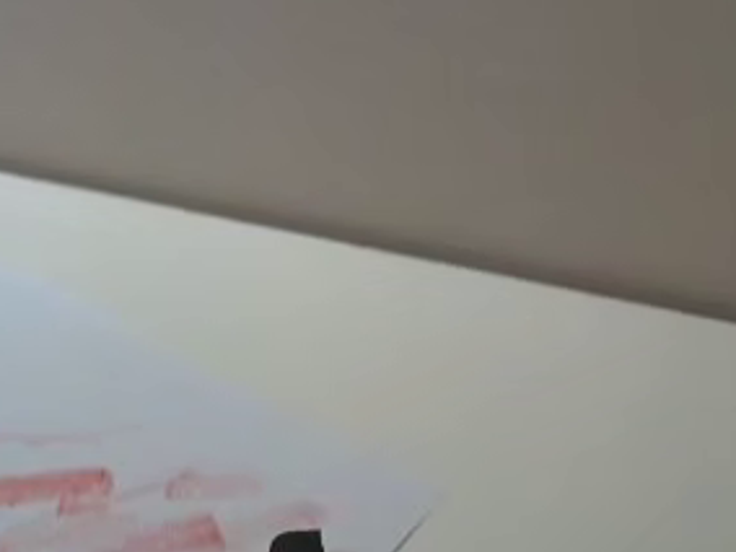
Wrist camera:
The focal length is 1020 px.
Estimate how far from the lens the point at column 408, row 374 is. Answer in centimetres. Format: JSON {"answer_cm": 42}
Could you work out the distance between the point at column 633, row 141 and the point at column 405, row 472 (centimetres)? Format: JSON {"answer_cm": 16}
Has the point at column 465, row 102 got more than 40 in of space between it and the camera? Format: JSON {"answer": false}
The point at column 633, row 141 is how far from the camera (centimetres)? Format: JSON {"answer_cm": 41}
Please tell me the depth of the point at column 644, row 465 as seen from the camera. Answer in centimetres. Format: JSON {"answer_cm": 37}
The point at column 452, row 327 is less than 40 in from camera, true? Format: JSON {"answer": true}
